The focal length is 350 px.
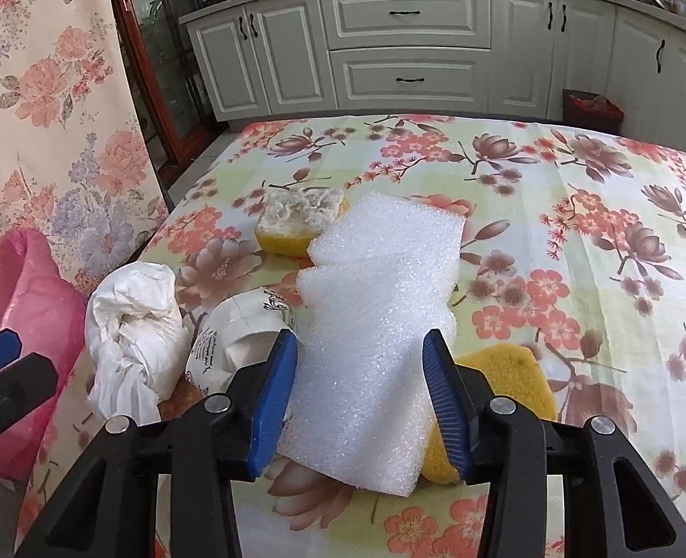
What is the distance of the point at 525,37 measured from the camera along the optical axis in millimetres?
1021

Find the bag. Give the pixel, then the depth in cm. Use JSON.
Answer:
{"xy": [132, 327], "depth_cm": 16.9}

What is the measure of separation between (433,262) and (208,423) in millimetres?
123

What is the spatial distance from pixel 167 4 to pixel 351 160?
204.3 centimetres

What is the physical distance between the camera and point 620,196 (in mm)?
232

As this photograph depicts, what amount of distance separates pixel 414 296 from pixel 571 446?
0.088 meters

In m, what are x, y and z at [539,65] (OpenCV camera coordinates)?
(0.838, -0.906, 1.092)

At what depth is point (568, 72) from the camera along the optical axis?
41.75 inches

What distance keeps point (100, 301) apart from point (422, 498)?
19.6 cm

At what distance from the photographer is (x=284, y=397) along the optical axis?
0.322ft

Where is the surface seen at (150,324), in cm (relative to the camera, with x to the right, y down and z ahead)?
(-11.3, 2.8, 18.0)

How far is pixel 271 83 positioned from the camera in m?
1.514

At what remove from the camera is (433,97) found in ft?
4.514

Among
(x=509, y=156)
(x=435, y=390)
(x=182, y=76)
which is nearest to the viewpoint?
(x=435, y=390)

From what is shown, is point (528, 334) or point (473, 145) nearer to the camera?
point (528, 334)

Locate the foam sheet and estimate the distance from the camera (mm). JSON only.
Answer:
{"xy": [373, 327], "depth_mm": 128}

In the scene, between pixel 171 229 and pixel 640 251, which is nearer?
pixel 640 251

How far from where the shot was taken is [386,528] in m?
0.130

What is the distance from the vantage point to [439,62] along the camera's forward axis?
4.065 ft
